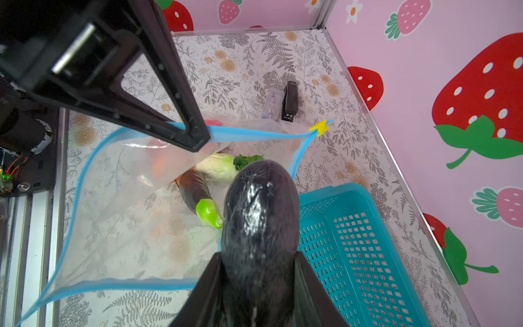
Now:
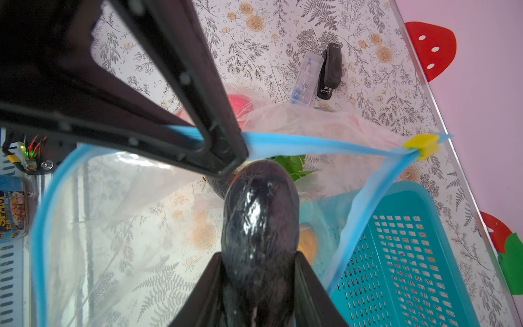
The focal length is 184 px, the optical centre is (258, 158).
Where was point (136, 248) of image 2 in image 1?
[110, 265]
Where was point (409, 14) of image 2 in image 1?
[349, 61]
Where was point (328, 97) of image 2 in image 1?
[290, 122]
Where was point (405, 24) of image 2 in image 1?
[348, 68]
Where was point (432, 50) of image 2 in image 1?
[368, 87]
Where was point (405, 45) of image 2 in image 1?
[348, 83]
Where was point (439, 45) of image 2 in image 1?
[372, 83]
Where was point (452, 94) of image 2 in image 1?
[386, 119]
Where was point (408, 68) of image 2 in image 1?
[352, 100]
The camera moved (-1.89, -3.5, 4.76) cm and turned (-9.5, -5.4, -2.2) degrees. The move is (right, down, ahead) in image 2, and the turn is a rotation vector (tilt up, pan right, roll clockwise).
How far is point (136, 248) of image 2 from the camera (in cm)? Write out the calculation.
In image 1: (110, 265)
Lens distortion: small, but non-square pixels can throw off triangulation
Depth by eye ≈ 30.6 cm
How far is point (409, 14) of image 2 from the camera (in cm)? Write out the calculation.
In image 1: (349, 61)
Lens distortion: small, but non-square pixels can throw off triangulation
Depth by eye ≈ 45.6 cm
